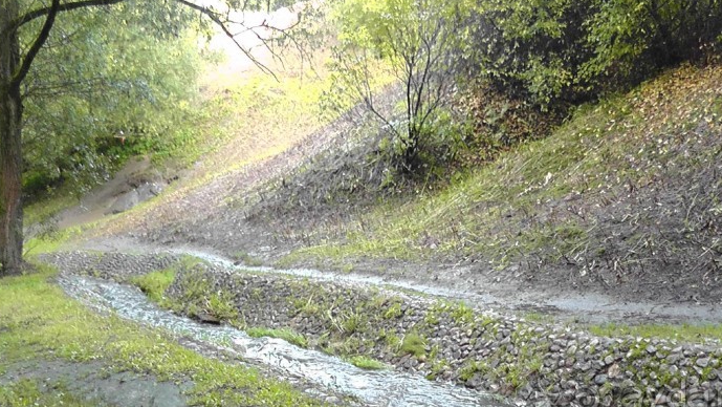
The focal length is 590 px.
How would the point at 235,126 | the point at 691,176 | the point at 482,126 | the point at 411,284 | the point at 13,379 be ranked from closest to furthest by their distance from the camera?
the point at 13,379
the point at 691,176
the point at 411,284
the point at 482,126
the point at 235,126

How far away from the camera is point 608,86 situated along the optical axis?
17.8 metres

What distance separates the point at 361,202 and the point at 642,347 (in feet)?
45.9

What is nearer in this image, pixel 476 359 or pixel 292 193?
pixel 476 359

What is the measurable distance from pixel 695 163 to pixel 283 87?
34500 mm

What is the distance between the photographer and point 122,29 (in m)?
19.2

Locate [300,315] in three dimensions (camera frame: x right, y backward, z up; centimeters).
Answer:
(-141, -1361, -259)

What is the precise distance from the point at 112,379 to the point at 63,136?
1476 cm

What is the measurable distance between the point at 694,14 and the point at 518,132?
605 cm

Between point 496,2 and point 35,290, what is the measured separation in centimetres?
1586

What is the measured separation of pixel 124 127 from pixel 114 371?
31.0 meters

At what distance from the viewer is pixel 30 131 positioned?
21213 millimetres

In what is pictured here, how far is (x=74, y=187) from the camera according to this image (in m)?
36.8

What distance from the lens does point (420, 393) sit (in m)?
9.28

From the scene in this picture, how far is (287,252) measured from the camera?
1948 centimetres

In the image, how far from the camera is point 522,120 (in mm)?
19954

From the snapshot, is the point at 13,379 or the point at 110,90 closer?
the point at 13,379

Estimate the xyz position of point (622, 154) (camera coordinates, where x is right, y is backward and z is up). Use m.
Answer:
(6.18, -14.06, 1.16)

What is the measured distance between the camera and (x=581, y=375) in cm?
843

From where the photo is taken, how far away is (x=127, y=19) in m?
15.8

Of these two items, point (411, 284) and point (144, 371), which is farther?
point (411, 284)

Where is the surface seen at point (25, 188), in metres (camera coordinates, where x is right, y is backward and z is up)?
(-23.13, -39.62, 1.05)

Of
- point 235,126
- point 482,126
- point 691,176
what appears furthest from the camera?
point 235,126
